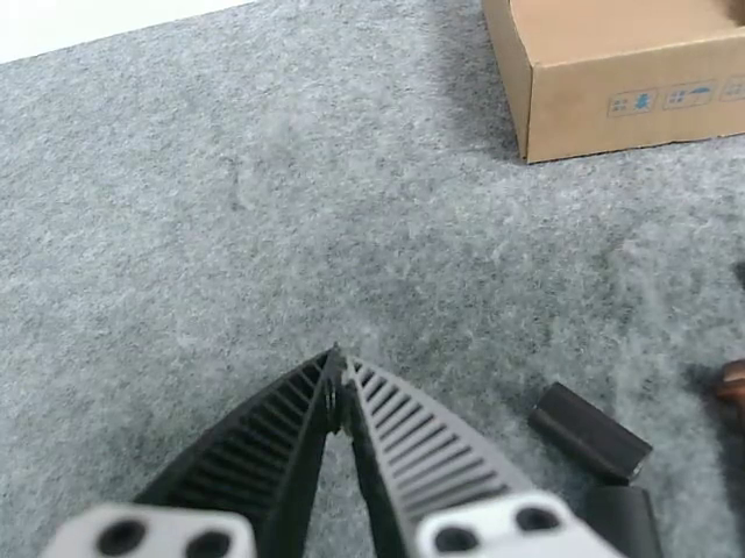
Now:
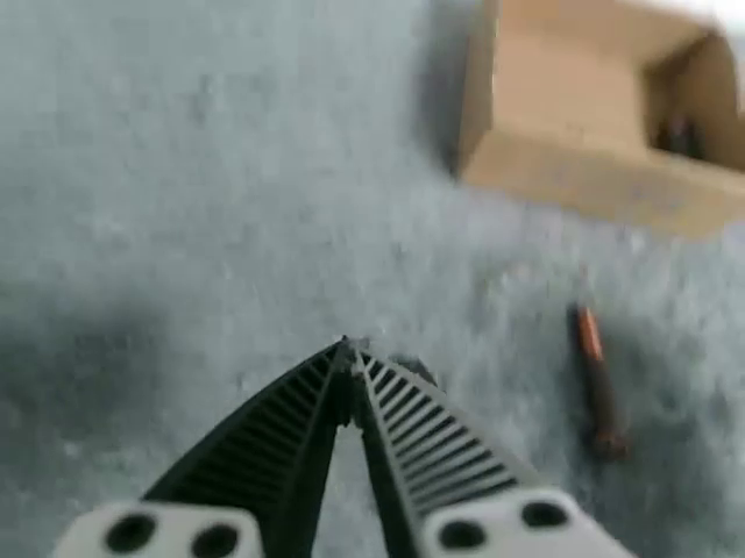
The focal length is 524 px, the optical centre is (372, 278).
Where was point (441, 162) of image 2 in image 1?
[503, 153]
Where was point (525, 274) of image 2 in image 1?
[655, 233]
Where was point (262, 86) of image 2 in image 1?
[287, 153]
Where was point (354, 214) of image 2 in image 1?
[421, 240]
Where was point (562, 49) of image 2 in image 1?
out of view
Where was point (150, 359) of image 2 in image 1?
hidden
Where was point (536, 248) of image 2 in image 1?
[655, 198]
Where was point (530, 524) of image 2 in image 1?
on the gripper
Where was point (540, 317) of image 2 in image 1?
[699, 277]
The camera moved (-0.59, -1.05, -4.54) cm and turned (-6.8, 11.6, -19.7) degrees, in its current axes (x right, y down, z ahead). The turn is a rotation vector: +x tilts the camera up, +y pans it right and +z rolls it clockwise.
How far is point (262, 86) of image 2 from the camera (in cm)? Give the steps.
Same point in image 1: (287, 153)
Lens distortion: small
Corrected for the turn = (287, 153) rotated by (6.8, -11.6, 19.7) degrees = (233, 36)
Shift in y = 36 − 86 = -50 px
Pixels from centre = 36 − 278 = -242 px
Depth = (focal length × move down − pixels from centre × move ahead) / shift = (524 × (-1.05) − (-242) × (-4.54)) / (-50) = (-550.2 − 1098.68) / (-50) = -1648.88 / (-50) = 33.0 cm
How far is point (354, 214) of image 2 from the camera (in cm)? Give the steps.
Same point in image 1: (421, 240)
Lens distortion: small
Corrected for the turn = (421, 240) rotated by (6.8, -11.6, 19.7) degrees = (337, 179)
Shift in y = 179 − 214 = -35 px
Pixels from centre = 179 − 278 = -99 px
Depth = (focal length × move down − pixels from centre × move ahead) / shift = (524 × (-1.05) − (-99) × (-4.54)) / (-35) = (-550.2 − 449.46) / (-35) = -999.66 / (-35) = 28.6 cm
